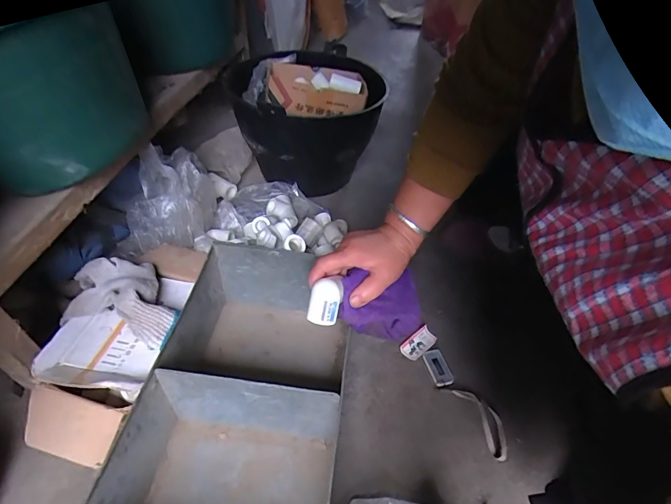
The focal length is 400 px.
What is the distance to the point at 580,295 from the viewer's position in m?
0.217

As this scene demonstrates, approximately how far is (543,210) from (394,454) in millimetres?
363

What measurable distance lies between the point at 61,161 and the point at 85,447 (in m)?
0.300

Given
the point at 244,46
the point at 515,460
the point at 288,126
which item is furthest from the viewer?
the point at 244,46

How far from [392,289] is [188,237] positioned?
34.3 centimetres

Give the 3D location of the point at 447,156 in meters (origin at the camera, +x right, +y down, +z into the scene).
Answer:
(0.116, -0.099, 0.420)

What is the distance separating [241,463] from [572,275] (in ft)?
1.364

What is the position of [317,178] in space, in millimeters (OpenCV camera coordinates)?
(-33, -139, 768)

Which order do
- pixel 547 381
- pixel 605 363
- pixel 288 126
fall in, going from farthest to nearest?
pixel 288 126 > pixel 547 381 > pixel 605 363

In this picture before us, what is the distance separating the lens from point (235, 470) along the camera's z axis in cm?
46.5

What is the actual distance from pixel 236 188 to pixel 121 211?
0.216m

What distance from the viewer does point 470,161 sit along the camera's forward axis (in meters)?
0.420

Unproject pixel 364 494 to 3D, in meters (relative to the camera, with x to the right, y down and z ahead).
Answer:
(0.033, 0.277, 0.463)

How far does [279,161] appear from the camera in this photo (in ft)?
2.359

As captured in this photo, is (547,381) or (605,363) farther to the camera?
(547,381)

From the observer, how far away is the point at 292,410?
44.2 cm

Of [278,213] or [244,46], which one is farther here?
[244,46]

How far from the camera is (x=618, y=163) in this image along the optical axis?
0.187 metres

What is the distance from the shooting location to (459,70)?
377 millimetres

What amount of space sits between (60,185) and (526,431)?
64.4cm

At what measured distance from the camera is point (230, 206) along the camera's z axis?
0.723m

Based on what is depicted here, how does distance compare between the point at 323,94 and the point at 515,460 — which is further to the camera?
the point at 323,94

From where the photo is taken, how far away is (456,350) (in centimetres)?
60.5
